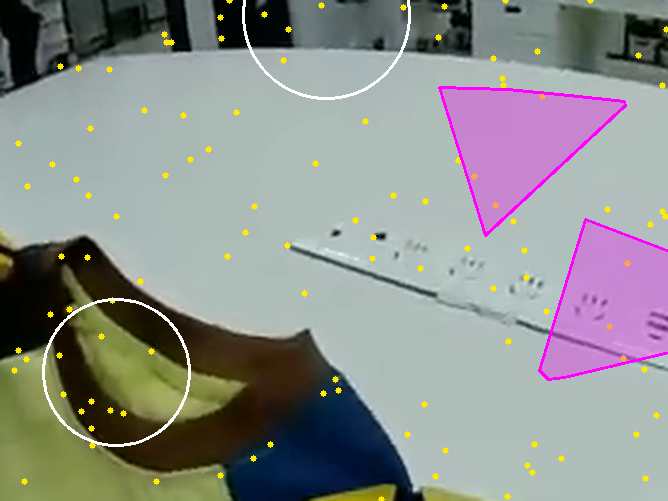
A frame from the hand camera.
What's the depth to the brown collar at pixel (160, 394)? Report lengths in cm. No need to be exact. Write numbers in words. Eighteen centimetres
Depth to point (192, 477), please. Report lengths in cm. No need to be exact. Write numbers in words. Fifteen centimetres
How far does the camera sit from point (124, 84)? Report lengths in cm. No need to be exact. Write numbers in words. One hundred eight centimetres
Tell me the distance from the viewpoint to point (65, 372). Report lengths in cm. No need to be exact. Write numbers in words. Twenty-one centimetres
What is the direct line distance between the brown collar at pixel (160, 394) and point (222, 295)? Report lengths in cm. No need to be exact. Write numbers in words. Sixteen centimetres
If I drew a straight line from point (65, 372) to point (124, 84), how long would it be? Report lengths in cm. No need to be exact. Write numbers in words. One hundred four centimetres
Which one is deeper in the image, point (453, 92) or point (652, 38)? Point (652, 38)
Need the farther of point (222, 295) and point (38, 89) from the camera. Point (38, 89)
